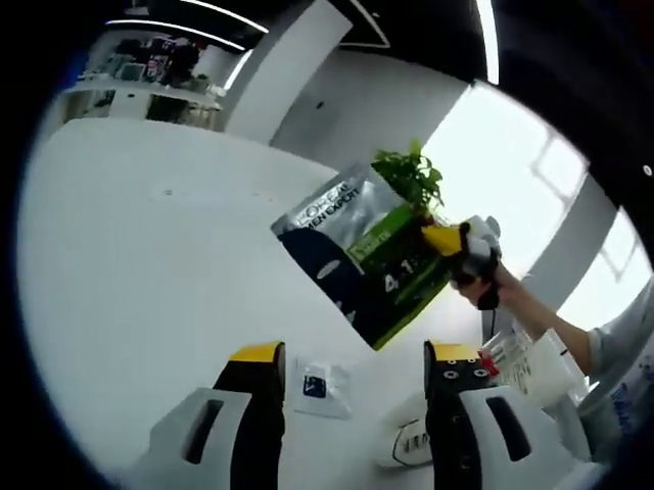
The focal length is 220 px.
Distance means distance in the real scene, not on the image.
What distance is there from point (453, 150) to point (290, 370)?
2520mm

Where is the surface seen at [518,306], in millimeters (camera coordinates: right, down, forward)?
(259, 85, 246)

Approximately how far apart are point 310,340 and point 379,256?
123 millimetres

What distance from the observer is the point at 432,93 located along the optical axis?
1.959 metres

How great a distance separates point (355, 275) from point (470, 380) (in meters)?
0.139

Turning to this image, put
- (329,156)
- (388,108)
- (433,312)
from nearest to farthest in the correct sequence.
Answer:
(433,312) → (388,108) → (329,156)

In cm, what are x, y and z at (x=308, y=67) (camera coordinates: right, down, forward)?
(-48.2, -219.7, 186.8)

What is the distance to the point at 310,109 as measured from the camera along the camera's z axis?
2.601 metres

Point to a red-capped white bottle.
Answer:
(531, 362)

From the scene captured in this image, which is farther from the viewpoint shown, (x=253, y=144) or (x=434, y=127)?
(x=434, y=127)

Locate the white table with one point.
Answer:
(133, 255)

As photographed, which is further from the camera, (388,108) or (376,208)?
(388,108)

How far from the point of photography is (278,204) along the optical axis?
458 millimetres

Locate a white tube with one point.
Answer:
[409, 445]

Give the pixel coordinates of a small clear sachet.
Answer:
(319, 387)

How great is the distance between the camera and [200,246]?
0.232m

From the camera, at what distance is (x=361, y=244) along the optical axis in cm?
19.8

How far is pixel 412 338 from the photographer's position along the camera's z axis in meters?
0.341

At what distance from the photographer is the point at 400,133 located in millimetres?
2217

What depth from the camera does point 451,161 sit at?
2042mm

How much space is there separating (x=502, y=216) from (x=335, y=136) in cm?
222.2
